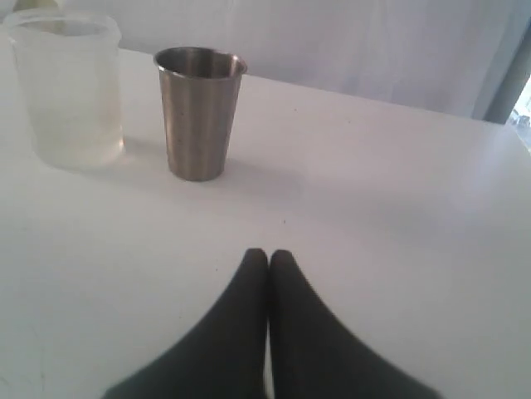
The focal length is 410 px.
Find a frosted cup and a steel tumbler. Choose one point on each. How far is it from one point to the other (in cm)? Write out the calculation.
Frosted cup: at (70, 86), depth ≈ 39.1 cm
Steel tumbler: at (199, 113), depth ≈ 38.7 cm
Offset across the image ≈ 12.5 cm
Depth offset = 39.1 - 38.7 = 0.4 cm
Distance = √(offset across the image² + depth offset²) = √(12.5² + 0.4²) = 12.5 cm
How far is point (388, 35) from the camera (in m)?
0.70
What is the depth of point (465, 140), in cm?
64.2
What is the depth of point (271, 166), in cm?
50.3
